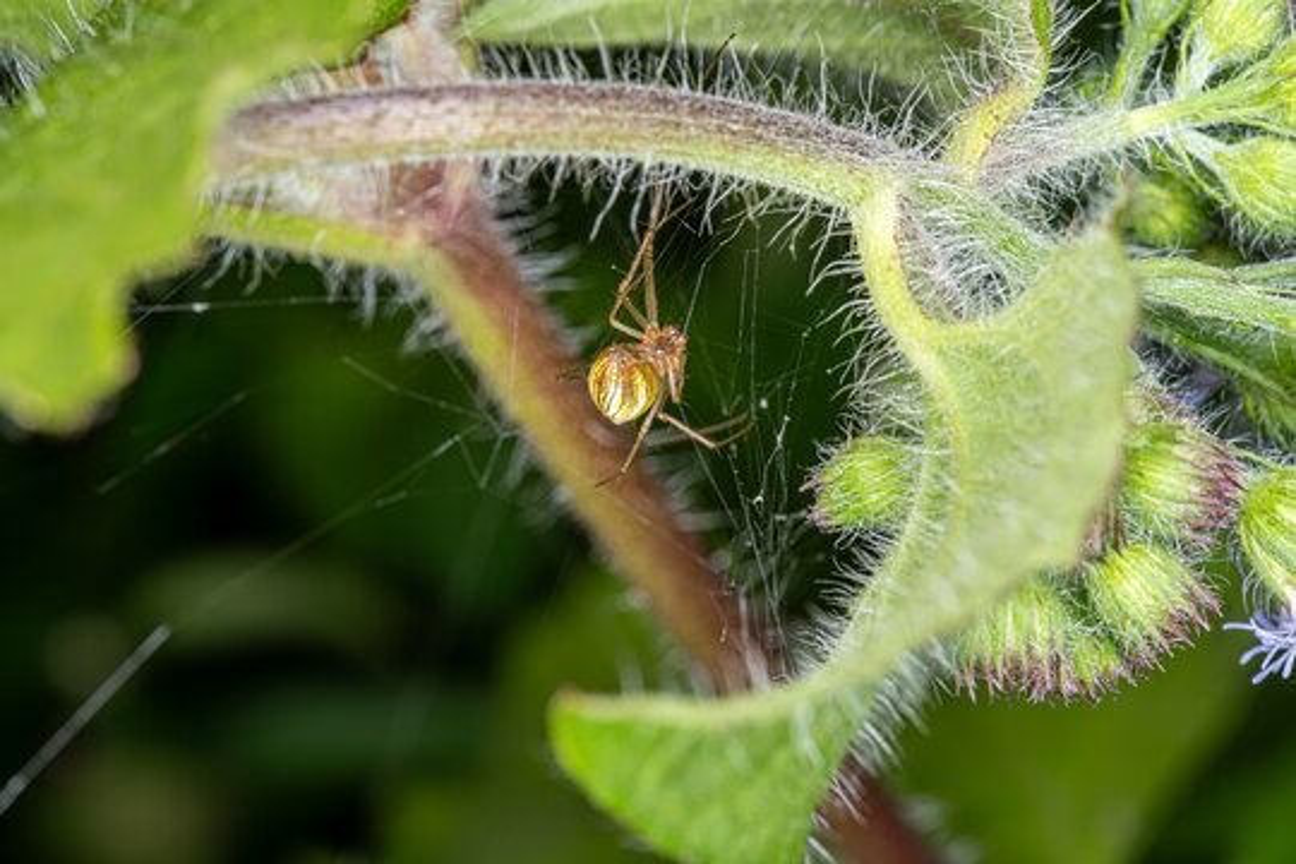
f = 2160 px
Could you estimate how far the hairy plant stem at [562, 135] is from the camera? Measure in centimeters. 9.1cm
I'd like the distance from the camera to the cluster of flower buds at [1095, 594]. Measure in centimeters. 9.1cm
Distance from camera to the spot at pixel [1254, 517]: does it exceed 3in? Yes
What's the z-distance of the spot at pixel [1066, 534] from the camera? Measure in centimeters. 7.4cm
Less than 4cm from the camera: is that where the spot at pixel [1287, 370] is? No
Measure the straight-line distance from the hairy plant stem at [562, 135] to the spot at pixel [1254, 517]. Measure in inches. 1.3in
